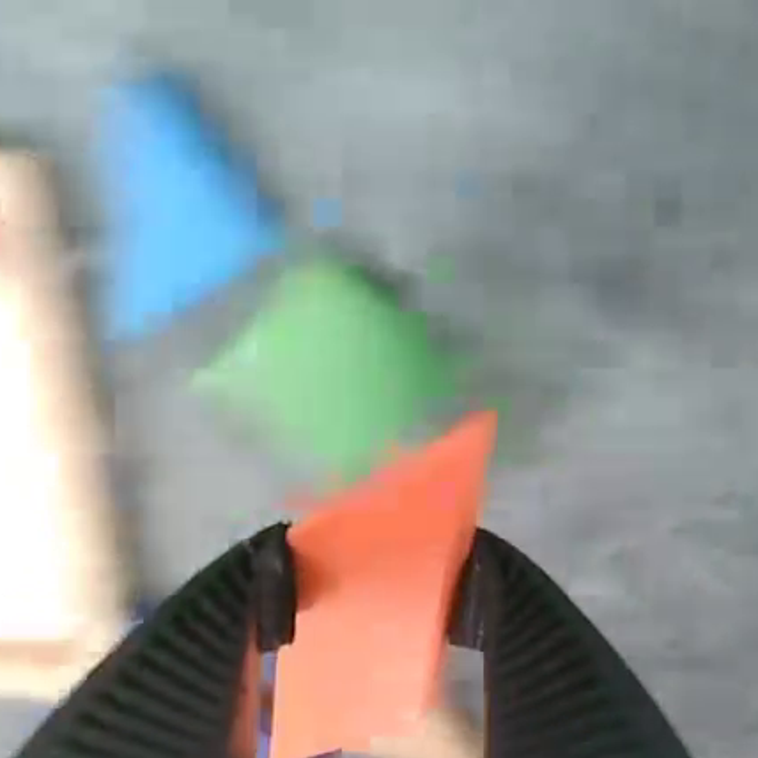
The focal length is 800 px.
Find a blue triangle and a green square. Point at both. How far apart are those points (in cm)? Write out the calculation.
Blue triangle: pixel (177, 204), depth ≈ 14.2 cm
Green square: pixel (326, 365), depth ≈ 15.7 cm
Gap across the image ≈ 3.7 cm
Depth gap = 15.7 − 14.2 = 1.5 cm
Straight-line distance = √(gap across the image² + depth gap²) = √(3.7² + 1.5²) = 4.0 cm
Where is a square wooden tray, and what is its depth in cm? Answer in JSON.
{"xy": [73, 477], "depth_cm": 16.8}
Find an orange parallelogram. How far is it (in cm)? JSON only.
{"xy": [383, 514], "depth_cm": 11.8}
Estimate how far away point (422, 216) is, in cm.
14.5
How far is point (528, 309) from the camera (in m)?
0.152
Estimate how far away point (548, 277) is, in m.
0.149
